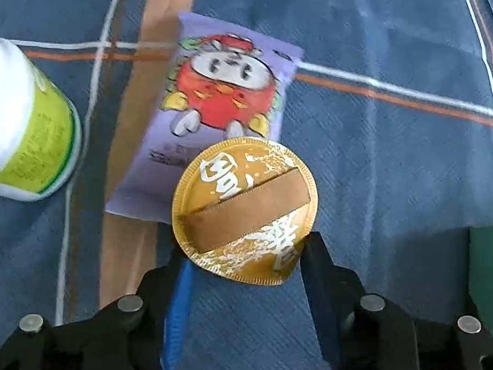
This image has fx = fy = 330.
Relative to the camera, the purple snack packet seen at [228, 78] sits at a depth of 13 cm.
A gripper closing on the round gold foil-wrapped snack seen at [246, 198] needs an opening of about 5 cm.
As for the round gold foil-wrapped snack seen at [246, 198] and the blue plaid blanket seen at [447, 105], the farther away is the blue plaid blanket.
